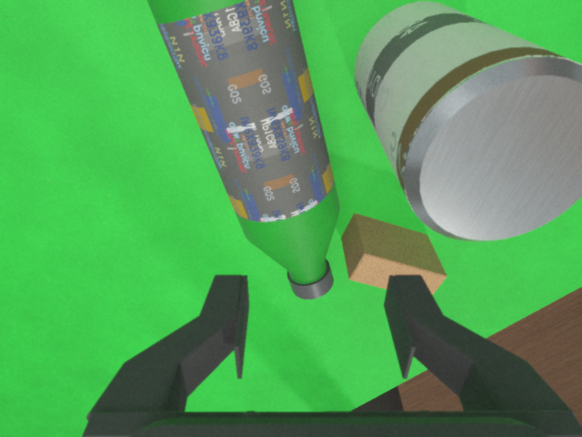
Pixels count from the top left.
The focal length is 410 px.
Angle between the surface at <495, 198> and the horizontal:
0 deg
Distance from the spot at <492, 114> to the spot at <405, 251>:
15.8 centimetres
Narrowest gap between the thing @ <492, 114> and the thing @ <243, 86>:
2.3 centimetres
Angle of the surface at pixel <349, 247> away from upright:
0 deg
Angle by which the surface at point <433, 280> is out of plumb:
90 deg
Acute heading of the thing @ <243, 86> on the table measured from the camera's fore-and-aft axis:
13 deg
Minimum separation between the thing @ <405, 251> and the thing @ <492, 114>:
6.9 centimetres
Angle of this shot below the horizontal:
55 deg
